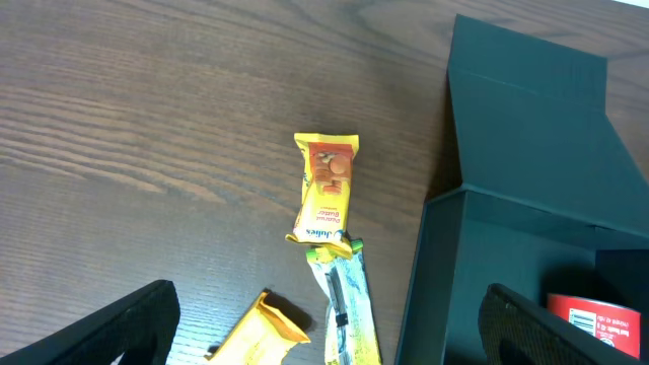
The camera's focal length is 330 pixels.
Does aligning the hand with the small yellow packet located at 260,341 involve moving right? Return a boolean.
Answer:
False
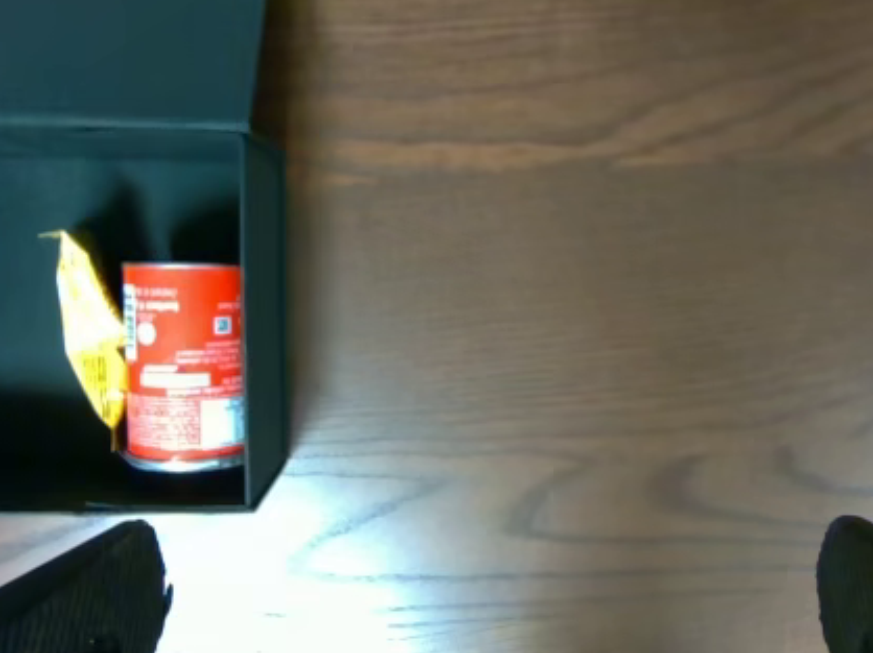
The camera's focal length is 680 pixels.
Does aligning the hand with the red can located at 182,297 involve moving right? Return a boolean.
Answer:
False
